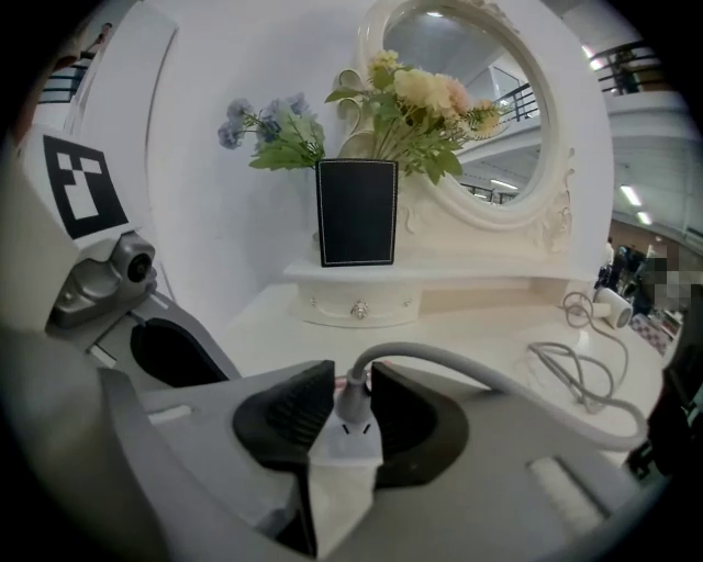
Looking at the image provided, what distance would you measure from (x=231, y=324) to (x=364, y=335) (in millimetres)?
222

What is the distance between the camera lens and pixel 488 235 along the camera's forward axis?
11.19 inches

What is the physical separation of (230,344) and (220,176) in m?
0.380

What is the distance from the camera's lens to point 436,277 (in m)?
0.188

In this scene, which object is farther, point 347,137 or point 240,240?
point 240,240

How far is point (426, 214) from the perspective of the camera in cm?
27.9

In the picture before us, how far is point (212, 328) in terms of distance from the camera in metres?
0.465

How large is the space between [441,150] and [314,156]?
16.6cm

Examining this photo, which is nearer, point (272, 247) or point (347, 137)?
point (347, 137)

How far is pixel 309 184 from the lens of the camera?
12.23 inches

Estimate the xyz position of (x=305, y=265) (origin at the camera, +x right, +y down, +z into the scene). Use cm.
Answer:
(-6.1, -1.9, 21.1)

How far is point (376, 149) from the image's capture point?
194mm

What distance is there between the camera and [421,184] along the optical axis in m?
0.253

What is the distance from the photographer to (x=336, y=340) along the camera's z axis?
8.47 inches

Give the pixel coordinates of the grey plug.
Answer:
(354,415)

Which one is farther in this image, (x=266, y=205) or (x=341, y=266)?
(x=266, y=205)

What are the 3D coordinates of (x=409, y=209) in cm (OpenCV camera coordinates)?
(10.2, -12.8, 27.8)

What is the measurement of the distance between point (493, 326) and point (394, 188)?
0.259 metres
